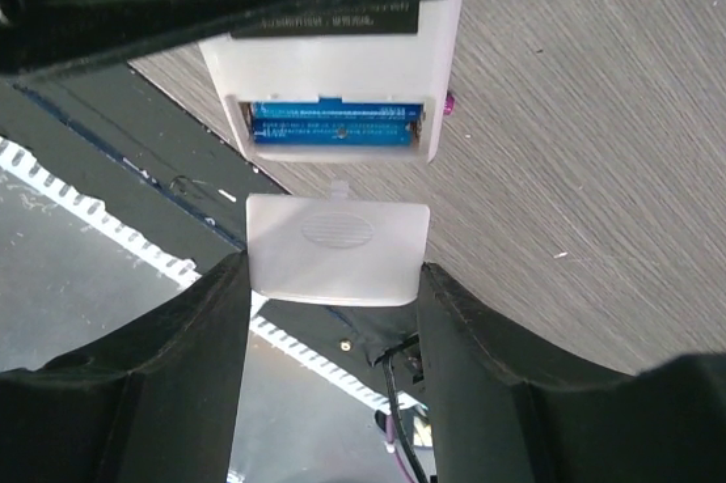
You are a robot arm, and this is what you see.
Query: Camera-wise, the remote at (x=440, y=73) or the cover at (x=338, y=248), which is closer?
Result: Between the remote at (x=440, y=73) and the cover at (x=338, y=248), the one that comes first in depth is the remote.
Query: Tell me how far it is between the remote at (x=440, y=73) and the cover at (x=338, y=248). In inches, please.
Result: Between the remote at (x=440, y=73) and the cover at (x=338, y=248), the distance is 2.3 in.
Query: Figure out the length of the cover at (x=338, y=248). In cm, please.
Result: The real-world length of the cover at (x=338, y=248) comes to approximately 5.1 cm.
